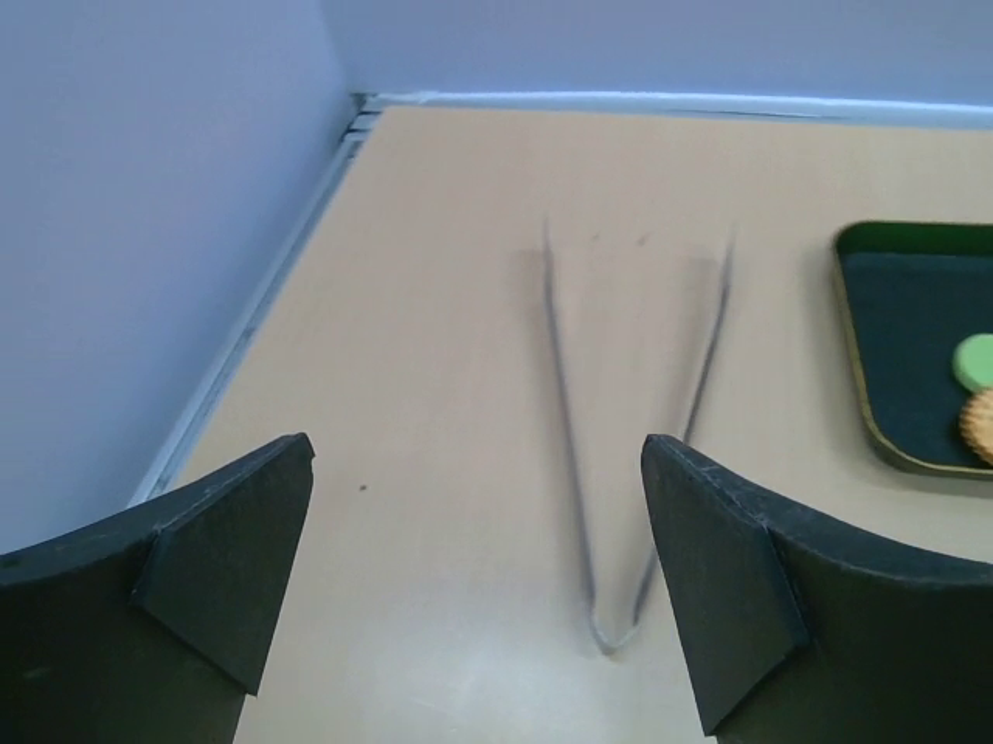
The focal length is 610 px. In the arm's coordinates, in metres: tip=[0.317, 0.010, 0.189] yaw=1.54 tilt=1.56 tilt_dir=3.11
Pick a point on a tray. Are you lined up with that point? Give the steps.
Tray: at (911, 279)
Where the gripper would land if lowered straight down: (522, 645)
Gap right in the image: about 0.262 m
Gap up in the image: about 0.215 m
Image right, in the arm's axes = (cos(yaw), sin(yaw)) = (cos(1.54), sin(1.54)) = (0.031, 1.000)
Image up, in the arm's axes = (-sin(yaw), cos(yaw)) = (-1.000, 0.031)
Move = gap right * image right + gap up * image up = 0.262 * (0.031, 1.000) + 0.215 * (-1.000, 0.031) = (-0.207, 0.269) m
Target = tip + move = (0.317, 0.010) + (-0.207, 0.269) = (0.110, 0.279) m
Length of the move = sqrt((-0.207)^2 + 0.269^2) = 0.339 m
Lined up (within 0.02 m)? 0.339 >= 0.02, so no
